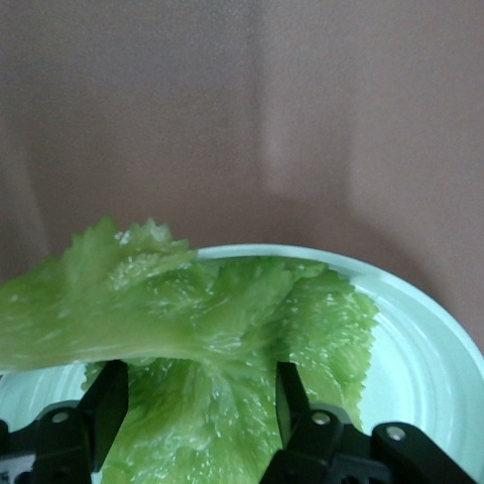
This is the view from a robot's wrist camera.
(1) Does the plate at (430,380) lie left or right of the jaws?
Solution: right
